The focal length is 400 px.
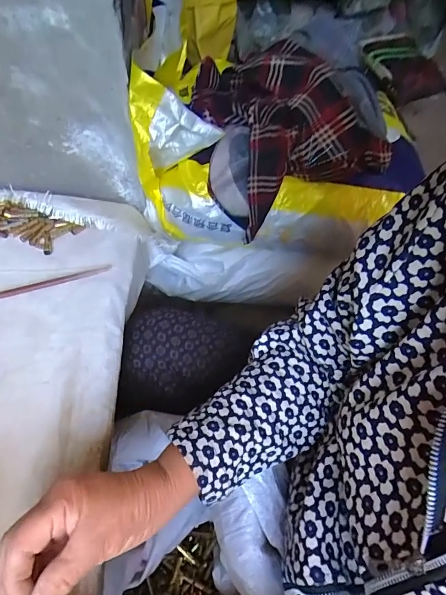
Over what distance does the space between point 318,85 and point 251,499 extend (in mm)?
478

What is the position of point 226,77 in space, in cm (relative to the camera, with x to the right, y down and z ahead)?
(0.5, -32.8, 59.3)

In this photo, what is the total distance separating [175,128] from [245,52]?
2120 mm

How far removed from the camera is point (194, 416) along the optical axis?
35.0 cm

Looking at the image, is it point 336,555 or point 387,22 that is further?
point 387,22

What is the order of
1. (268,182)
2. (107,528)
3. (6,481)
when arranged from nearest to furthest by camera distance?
1. (107,528)
2. (6,481)
3. (268,182)

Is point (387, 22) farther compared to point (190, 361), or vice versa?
point (387, 22)

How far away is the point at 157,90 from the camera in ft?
1.51

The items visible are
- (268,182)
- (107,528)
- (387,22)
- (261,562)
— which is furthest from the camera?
(387,22)

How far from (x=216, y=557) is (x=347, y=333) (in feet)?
1.32

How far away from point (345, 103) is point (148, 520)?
1.619ft

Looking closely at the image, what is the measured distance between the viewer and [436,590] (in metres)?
0.20

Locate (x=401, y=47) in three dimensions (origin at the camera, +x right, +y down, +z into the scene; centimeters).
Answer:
(69.2, -97.1, 154.0)

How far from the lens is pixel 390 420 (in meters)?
0.26

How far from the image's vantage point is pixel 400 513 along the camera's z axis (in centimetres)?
24.6

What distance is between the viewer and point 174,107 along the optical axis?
47.5 cm

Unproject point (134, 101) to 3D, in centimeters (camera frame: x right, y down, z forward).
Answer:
(-10.5, -23.4, 47.3)

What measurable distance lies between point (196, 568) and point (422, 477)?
1.354 feet

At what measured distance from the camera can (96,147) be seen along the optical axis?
51.5 cm

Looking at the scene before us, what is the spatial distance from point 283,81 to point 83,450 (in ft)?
1.62

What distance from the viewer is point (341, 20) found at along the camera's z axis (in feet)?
6.22

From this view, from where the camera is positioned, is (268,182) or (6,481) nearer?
(6,481)

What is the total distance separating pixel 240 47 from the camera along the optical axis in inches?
85.14
